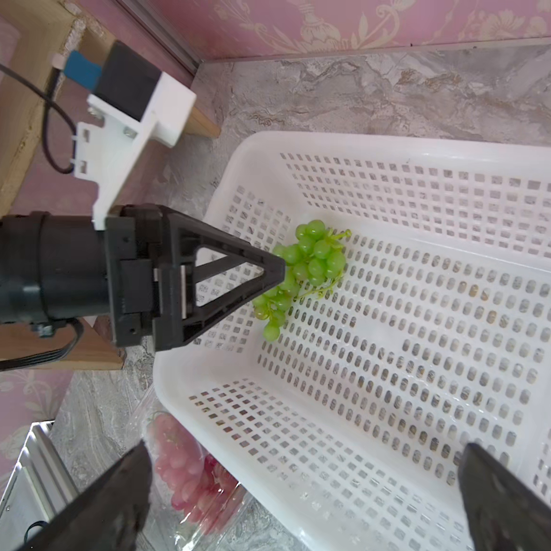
Operator: How far into the scene is the white basket located at (x=526, y=322), counting from the camera? Roughly is fine.
Robot: Approx. 258mm.
Operator: Say whether the white basket located at (x=526, y=322) is left of the gripper.
Robot: No.
